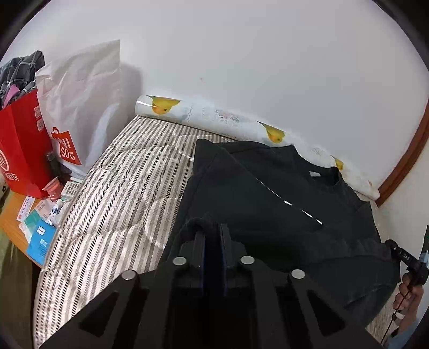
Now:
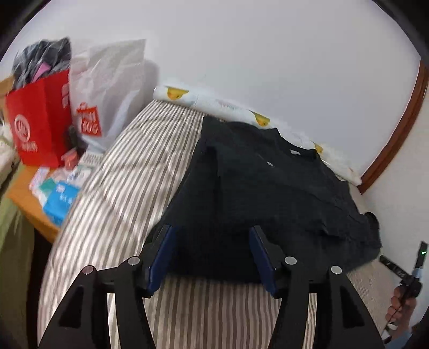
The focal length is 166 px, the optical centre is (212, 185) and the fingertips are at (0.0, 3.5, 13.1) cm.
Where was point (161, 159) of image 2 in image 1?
[137, 211]
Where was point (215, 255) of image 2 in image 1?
out of view
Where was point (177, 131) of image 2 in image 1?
[162, 162]
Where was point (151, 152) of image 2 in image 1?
[124, 200]
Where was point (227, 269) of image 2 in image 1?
out of view
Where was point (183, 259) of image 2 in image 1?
out of view
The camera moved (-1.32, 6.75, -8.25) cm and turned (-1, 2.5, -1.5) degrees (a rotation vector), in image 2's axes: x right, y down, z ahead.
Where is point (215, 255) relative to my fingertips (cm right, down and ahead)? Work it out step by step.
Match in image 1: out of view, so can't triangulate
Depth: about 16.5 cm
Right of the camera: about 0.4 cm
Down from the camera: about 7.4 cm
Offset = (right, down, depth) - fingertips = (0.4, 7.4, 16.5) - (0.0, 3.5, 13.1) = (0.4, 3.9, 3.4) cm
Is that point where the fingertips would close? no
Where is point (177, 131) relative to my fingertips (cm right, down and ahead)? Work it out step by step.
Match in image 1: (162, 162)
Lens distortion: too large to triangulate
Depth: about 31.2 cm
Right of the camera: about -6.9 cm
Down from the camera: about -10.8 cm
Offset = (right, down, depth) - fingertips = (-6.9, -10.8, 31.2) - (0.0, 3.5, 13.1) = (-6.9, -14.3, 18.1) cm
Is that point where the fingertips would close? no
